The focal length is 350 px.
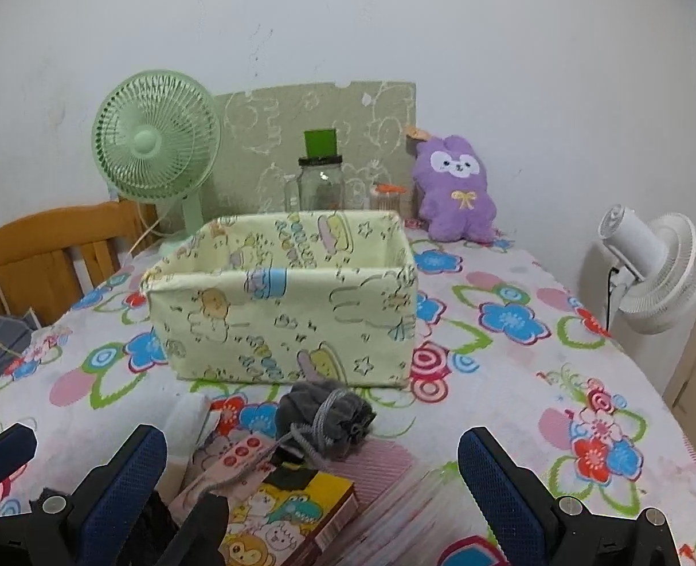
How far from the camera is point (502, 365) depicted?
0.277m

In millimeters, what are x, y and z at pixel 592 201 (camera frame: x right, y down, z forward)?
(584, -212, 681)

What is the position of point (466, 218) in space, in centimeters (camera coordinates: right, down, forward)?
(19.7, -10.9, 55.6)

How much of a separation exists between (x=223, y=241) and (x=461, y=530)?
0.335 metres

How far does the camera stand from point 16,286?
71.1 centimetres

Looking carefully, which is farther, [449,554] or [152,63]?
[152,63]

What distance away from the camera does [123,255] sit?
28.49 inches

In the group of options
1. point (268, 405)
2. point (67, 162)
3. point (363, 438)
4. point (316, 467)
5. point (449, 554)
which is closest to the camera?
point (449, 554)

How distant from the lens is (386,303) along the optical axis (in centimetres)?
22.4

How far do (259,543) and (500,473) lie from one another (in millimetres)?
106

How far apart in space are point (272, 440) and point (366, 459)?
0.204 ft

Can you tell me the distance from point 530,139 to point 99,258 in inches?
39.78

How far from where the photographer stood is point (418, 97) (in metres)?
0.614

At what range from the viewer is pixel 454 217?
1.823ft

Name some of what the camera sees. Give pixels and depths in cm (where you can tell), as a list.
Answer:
- purple plush (455, 188): 56.1 cm
- yellow cartoon-print fabric box (286, 315): 23.2 cm
- cartoon book (297, 521): 12.7 cm
- white fan (653, 274)
- grey drawstring pouch (329, 418): 18.8 cm

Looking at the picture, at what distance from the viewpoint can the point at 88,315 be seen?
38.5 cm

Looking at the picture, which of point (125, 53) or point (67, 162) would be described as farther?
point (67, 162)

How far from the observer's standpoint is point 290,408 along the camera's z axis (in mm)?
206
